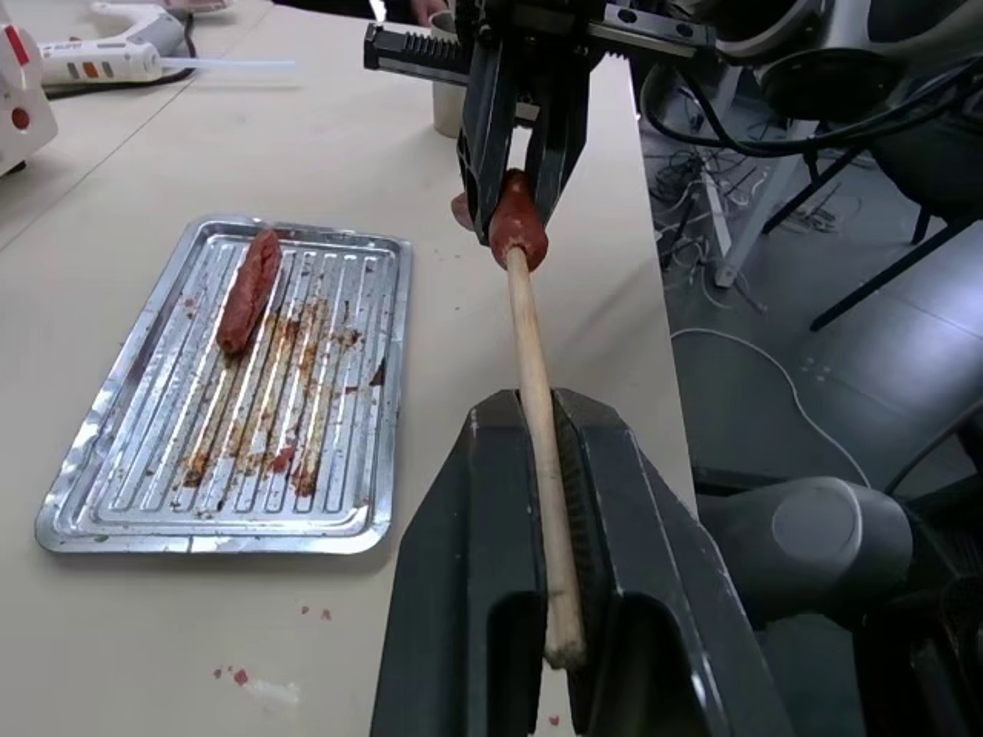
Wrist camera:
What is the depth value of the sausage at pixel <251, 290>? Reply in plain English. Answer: The distance from the camera to the sausage at pixel <251, 290> is 0.329 m.
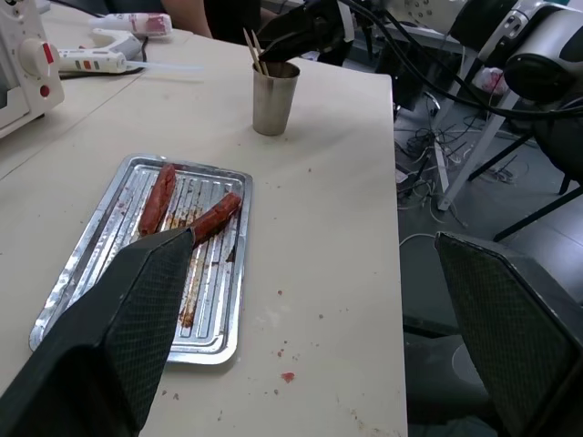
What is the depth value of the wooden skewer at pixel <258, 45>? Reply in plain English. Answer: The distance from the camera to the wooden skewer at pixel <258, 45> is 0.441 m.
